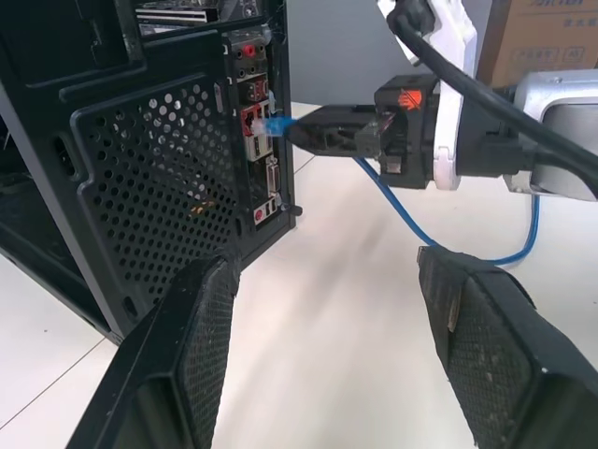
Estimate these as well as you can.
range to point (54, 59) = 15 centimeters.
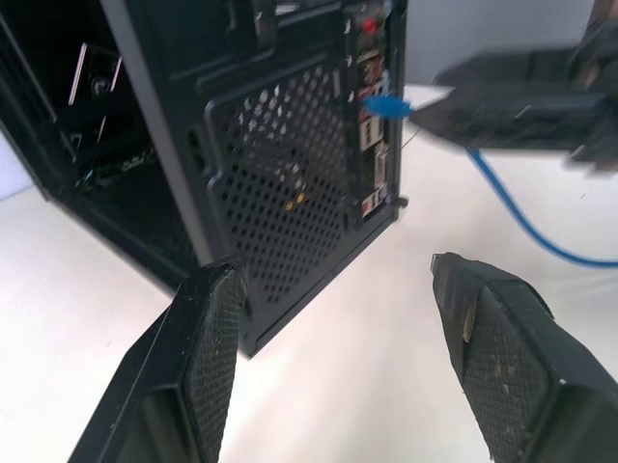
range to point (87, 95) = 42 centimeters.
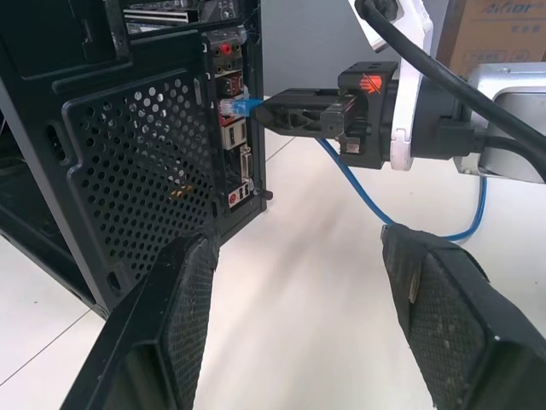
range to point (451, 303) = 6 centimeters.
